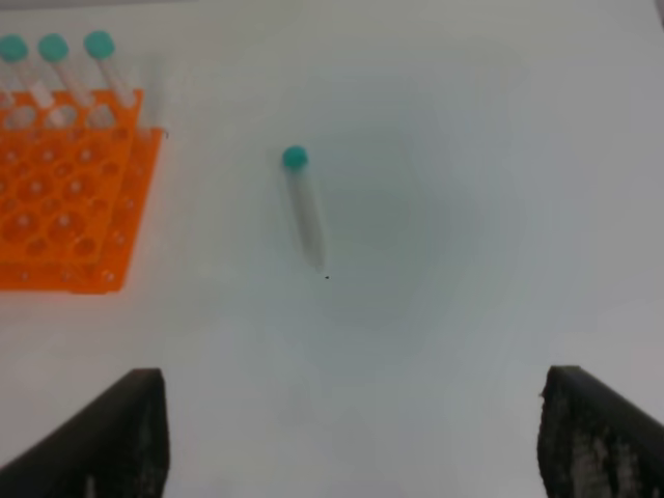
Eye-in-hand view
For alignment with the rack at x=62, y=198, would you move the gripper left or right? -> Left.
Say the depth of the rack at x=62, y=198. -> Roughly 467 millimeters.
